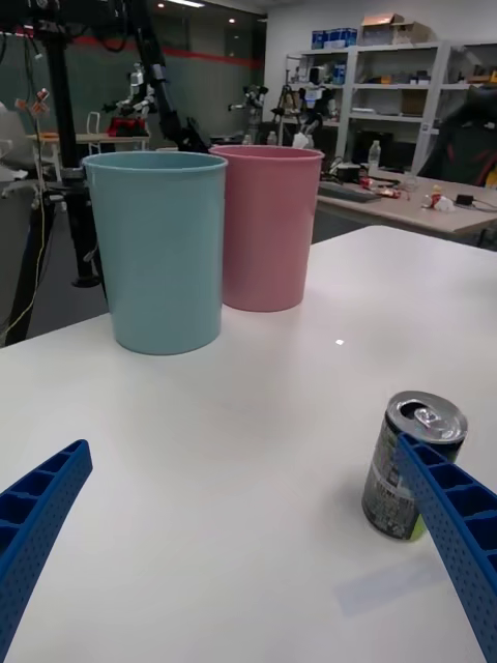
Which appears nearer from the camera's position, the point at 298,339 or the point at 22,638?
the point at 22,638

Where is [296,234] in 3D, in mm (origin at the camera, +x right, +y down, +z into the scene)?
(71, -141, 580)

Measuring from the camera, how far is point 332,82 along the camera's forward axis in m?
7.010

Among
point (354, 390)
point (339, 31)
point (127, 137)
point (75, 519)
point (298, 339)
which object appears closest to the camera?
point (75, 519)

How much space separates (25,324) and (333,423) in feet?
2.367

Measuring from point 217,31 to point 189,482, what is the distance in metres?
8.750

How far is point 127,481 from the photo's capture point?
34.2 centimetres

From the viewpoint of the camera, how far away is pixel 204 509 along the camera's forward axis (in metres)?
0.320

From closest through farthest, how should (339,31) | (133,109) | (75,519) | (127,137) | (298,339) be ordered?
(75,519)
(298,339)
(127,137)
(133,109)
(339,31)

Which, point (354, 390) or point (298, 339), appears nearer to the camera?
point (354, 390)

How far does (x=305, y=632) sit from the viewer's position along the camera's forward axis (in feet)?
0.807

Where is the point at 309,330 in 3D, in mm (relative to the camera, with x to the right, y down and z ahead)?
(89, -4, 583)

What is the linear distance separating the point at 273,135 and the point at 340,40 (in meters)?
5.345

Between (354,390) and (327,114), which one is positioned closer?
(354,390)

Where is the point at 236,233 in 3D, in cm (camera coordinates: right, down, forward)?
(-1.4, -14.1, 57.2)

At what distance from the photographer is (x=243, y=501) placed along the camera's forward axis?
0.327 meters

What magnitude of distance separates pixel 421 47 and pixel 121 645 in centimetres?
774.6

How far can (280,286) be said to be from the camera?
61.1cm

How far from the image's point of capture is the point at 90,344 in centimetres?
53.3

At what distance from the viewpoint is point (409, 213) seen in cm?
166.2

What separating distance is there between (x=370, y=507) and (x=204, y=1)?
8646 millimetres

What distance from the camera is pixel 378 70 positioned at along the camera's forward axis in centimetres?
662.8

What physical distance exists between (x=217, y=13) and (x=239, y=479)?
8.825 metres
